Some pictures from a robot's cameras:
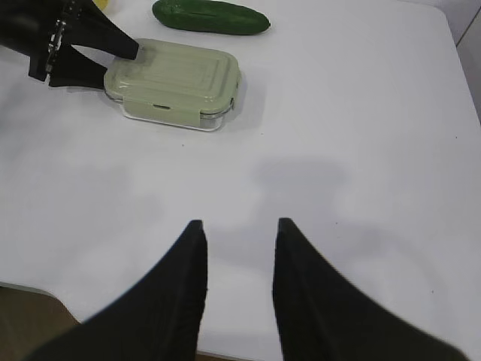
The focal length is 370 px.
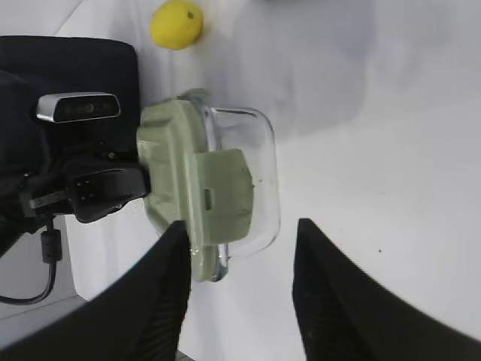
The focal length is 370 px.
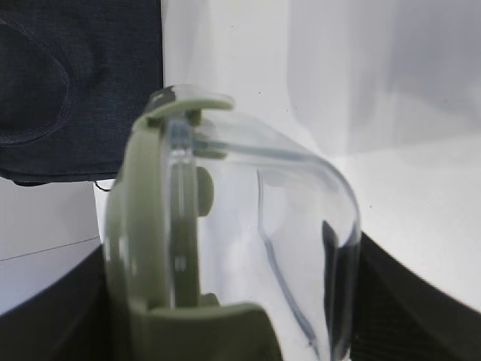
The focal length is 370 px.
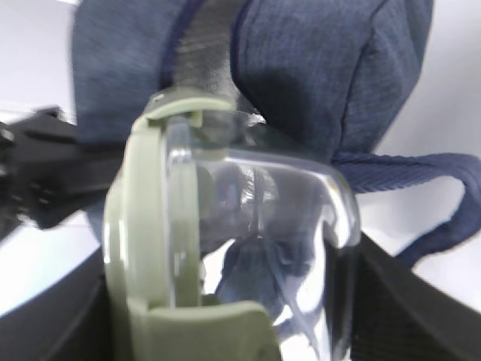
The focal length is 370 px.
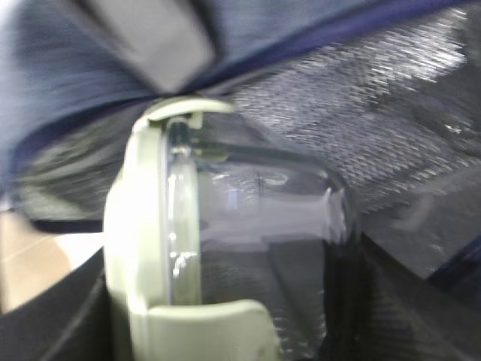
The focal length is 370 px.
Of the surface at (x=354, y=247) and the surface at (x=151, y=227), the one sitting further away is the surface at (x=354, y=247).
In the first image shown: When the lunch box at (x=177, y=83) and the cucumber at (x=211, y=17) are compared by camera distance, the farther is the cucumber.
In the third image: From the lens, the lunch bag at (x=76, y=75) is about 38.8 cm away.
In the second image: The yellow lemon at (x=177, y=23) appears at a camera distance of 39.8 cm.
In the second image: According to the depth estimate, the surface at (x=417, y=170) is 24.7 cm from the camera.
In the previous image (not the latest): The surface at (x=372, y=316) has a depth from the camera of 8.6 cm.
